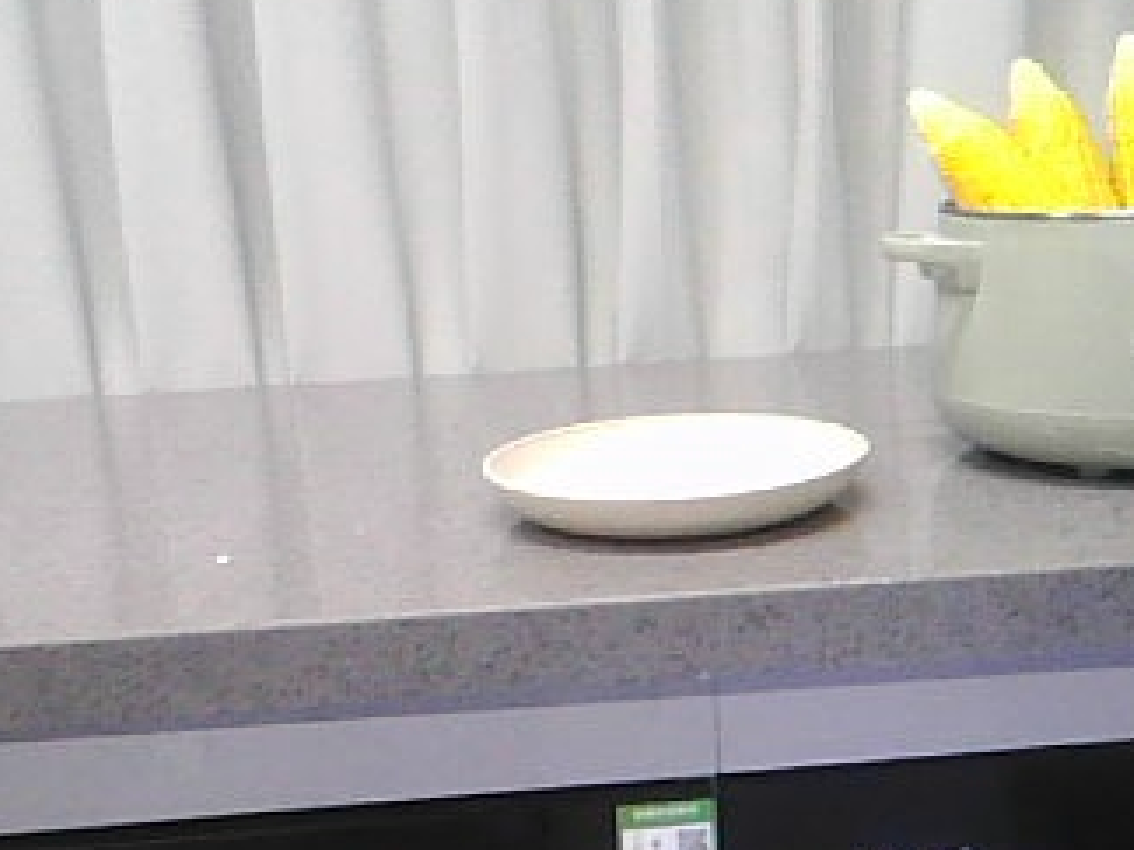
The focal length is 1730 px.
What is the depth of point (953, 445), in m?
0.977
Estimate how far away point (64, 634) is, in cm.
73.7
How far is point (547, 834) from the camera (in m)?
0.777
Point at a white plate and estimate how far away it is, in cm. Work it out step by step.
Position in the image: (617, 498)
Edges: (484, 475), (852, 475)
Span in the image = 852 - 484 = 368 px
Physical span ≈ 19.0 cm
Distance = focal length · physical span / span in the image = 1730 · 19.0 / 368 = 89.3 cm
